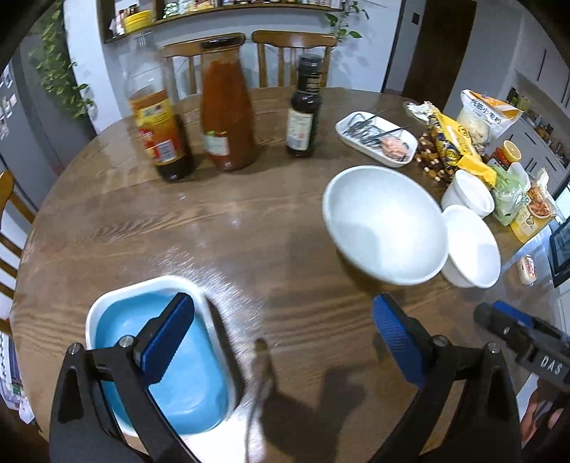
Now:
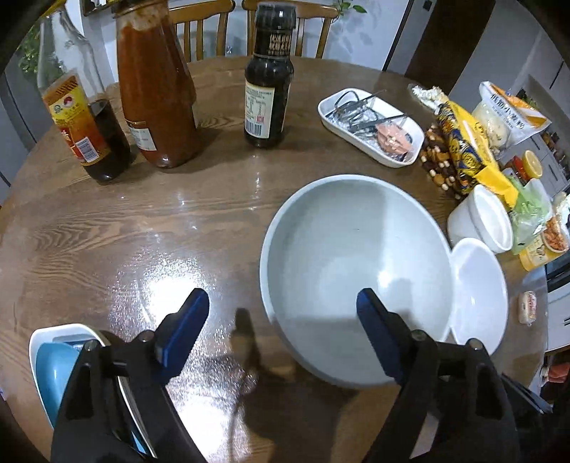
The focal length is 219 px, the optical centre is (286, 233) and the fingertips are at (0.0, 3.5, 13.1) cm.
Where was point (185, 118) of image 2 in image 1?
[246, 133]
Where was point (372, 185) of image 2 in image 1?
[383, 172]
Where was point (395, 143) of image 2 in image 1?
[396, 149]
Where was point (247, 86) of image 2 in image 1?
[291, 112]
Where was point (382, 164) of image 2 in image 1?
[387, 165]
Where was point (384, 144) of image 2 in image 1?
[387, 151]
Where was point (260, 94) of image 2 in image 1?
[302, 118]
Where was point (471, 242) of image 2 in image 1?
[458, 208]
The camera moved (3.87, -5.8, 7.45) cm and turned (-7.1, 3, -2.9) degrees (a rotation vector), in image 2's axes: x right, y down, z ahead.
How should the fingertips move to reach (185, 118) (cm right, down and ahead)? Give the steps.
Same point in image 1: (246, 133)
Lens distortion: too large to triangulate
Depth by eye ≈ 16.5 cm
Right of the camera ≈ -9.3 cm
Down from the camera ≈ -10.5 cm
From the fingertips = (right, down, depth) - fingertips = (-9.3, -10.5, 16.5) - (0.0, 3.5, 13.1) = (-9.3, -14.0, 3.4) cm
Between the fingers? no
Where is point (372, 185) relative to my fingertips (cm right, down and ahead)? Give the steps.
Same point in image 1: (383, 172)
Lens distortion: too large to triangulate
Depth by eye ≈ 15.3 cm
Right of the camera ≈ 6.5 cm
Down from the camera ≈ -3.6 cm
From the fingertips = (right, down, depth) - fingertips = (6.5, -3.6, 15.3) - (0.0, 3.5, 13.1) = (6.5, -7.1, 2.2) cm
Between the fingers? no
